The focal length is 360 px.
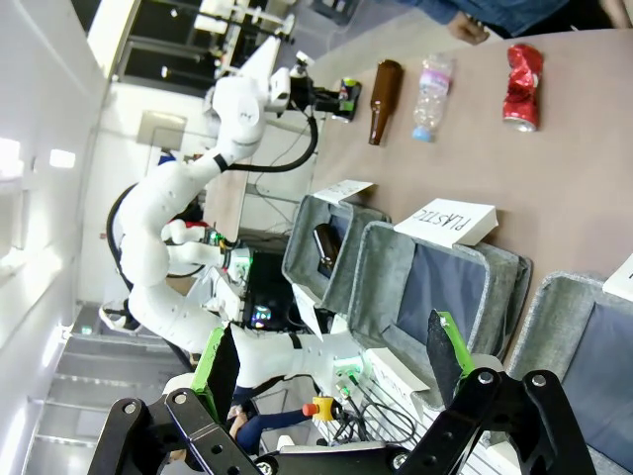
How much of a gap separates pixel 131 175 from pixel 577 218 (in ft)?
20.921

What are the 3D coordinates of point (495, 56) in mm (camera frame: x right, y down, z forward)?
(301, -316, 501)

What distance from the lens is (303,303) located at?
2.656ft

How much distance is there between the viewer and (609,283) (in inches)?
10.01

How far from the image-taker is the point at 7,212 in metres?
2.221

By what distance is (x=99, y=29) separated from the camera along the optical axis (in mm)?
4615

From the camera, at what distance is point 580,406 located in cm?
32.2

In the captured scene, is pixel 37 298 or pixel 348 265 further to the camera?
pixel 37 298

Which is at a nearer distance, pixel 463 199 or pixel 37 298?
pixel 463 199

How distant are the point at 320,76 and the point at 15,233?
329.7cm

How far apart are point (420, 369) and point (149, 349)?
514.1 cm

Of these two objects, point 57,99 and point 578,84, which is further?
point 57,99

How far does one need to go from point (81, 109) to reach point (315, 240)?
15.939 ft

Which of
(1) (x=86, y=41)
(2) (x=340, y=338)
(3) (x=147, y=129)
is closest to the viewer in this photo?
(2) (x=340, y=338)

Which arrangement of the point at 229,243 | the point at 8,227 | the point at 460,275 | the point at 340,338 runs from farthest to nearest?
the point at 8,227 > the point at 229,243 > the point at 340,338 > the point at 460,275

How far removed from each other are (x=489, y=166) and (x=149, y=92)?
21.097 ft

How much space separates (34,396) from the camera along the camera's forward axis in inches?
105.94

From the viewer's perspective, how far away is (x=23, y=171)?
243.8 cm

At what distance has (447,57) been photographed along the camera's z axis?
1.979 feet

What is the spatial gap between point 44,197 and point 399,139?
4006 mm

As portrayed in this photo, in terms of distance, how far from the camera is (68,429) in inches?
105.87

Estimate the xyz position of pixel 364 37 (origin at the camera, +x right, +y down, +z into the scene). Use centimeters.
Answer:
(39.8, -173.4, 266.6)

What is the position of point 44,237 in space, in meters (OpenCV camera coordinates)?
(-3.112, -0.086, 3.295)
